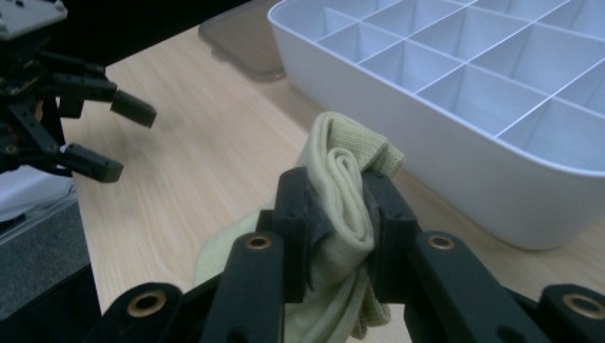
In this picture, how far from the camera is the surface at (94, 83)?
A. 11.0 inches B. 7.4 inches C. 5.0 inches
A.
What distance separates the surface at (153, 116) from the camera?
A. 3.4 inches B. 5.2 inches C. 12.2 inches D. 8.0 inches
C.
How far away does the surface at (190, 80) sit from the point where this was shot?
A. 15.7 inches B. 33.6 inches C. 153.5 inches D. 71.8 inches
A.
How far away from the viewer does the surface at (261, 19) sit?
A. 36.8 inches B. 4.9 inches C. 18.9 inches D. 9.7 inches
C.
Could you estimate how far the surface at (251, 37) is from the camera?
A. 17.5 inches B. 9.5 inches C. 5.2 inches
A.
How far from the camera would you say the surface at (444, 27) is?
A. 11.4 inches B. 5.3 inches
A.
